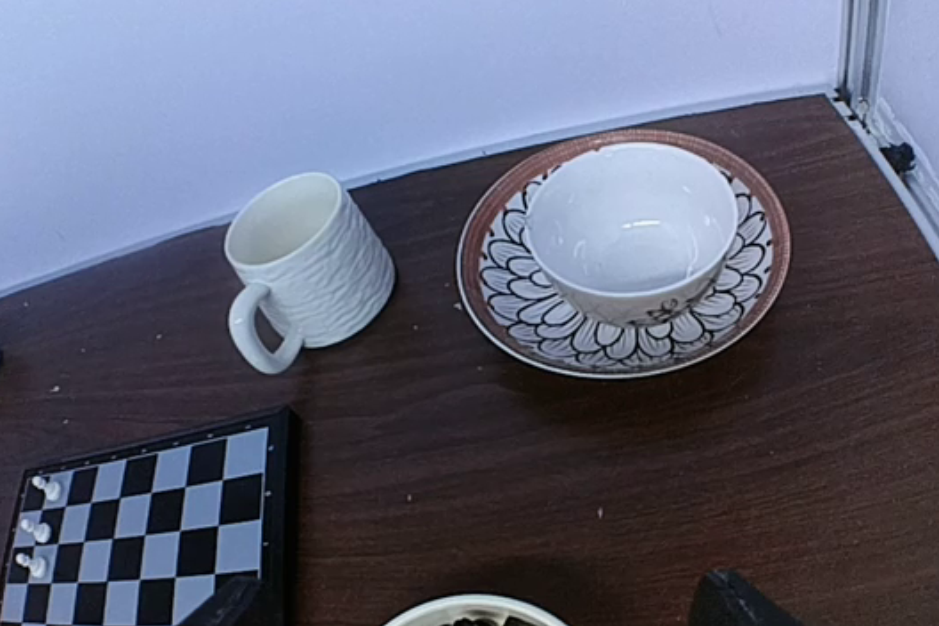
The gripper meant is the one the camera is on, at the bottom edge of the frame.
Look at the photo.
- does the gripper's pointing line pass within 1 inch of the patterned plate @ x=511, y=301
(Y/N)
= N.
- What is the distance that the fingertips are from the board @ x=155, y=520 (inches)? Just the number.
= 13.4
- How far to go forward till I'm level with the ribbed cream mug @ x=306, y=253 (inches)? Just the number.
= 11.0
- Which way, up or down in the wrist camera picture, should the jaws move so they point straight at the white pawn @ x=36, y=564?
= down
- From the wrist camera, does the white bowl @ x=634, y=221 show up left or right of the gripper?
= right
- Would you say the white pawn @ x=36, y=564 is left or right of the gripper?
= left
- Within 2 inches, is the end effector aimed at the ribbed cream mug @ x=306, y=253? (Y/N)
= N.
